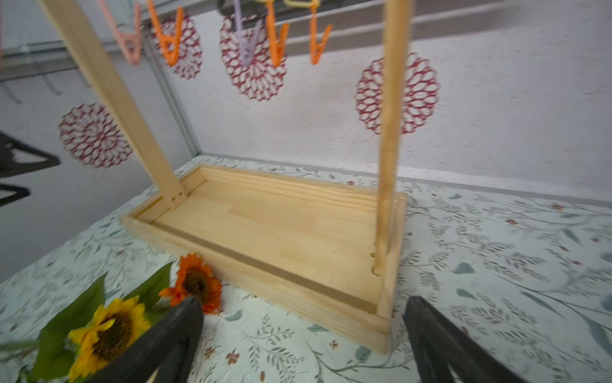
What's the horizontal offset of the wooden rack @ (302, 241) from the tool tip in this view?
0.4 centimetres to the left
Relative to the gripper, is the sunflower @ (196, 282) on the left?
(1) Yes
(2) No
1
After going 15 centimetres forward, am I still short of the wooden rack @ (302, 241)?
(1) Yes
(2) No
1
